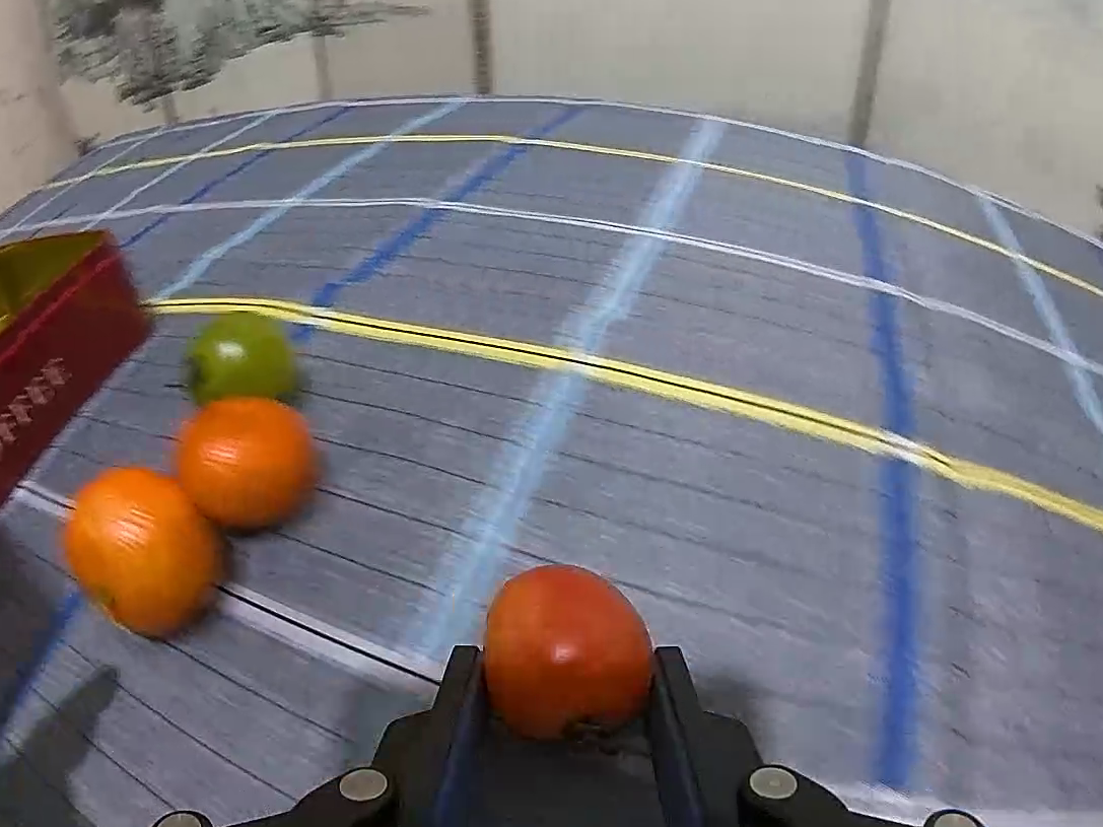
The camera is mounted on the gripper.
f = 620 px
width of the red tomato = 3 cm
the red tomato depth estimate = 10 cm
